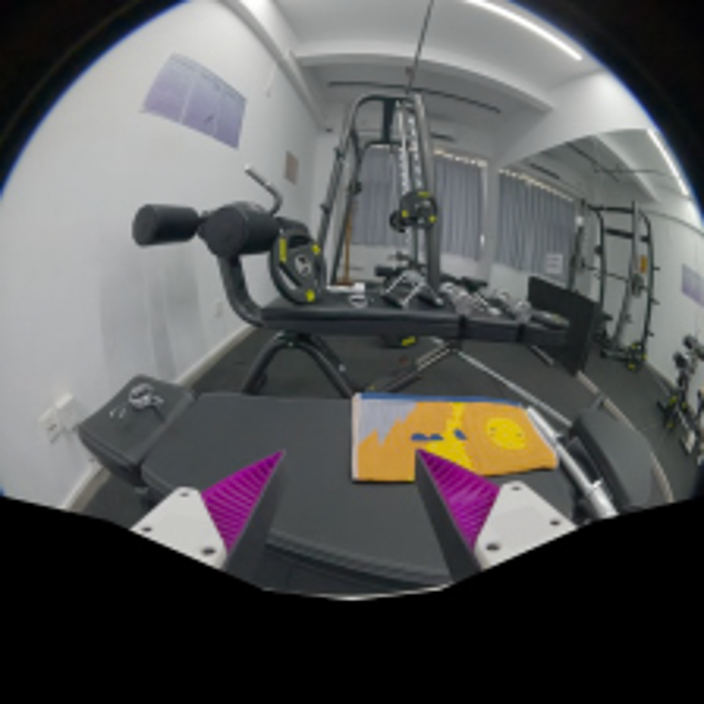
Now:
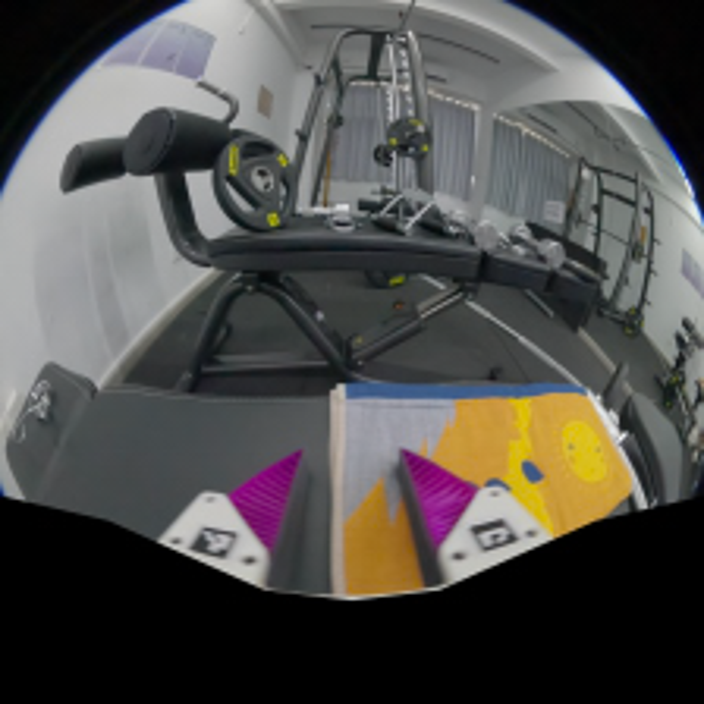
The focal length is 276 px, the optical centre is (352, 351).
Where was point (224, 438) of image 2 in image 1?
[295, 414]
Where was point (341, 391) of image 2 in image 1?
[357, 396]
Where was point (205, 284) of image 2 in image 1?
[240, 338]
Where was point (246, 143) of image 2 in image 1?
[290, 236]
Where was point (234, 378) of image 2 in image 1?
hidden
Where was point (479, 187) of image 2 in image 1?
[488, 245]
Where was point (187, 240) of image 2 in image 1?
[243, 305]
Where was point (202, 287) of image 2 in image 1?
[238, 340]
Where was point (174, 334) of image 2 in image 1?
[215, 378]
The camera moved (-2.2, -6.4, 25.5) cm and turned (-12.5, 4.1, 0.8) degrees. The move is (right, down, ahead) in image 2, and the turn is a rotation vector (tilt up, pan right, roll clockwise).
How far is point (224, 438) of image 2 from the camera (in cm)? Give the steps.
Same point in image 1: (295, 414)
Lens distortion: too large to triangulate
Estimated depth ≈ 20.8 cm
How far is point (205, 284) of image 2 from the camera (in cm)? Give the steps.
Same point in image 1: (240, 338)
Lens distortion: too large to triangulate
Estimated depth ≈ 166.7 cm
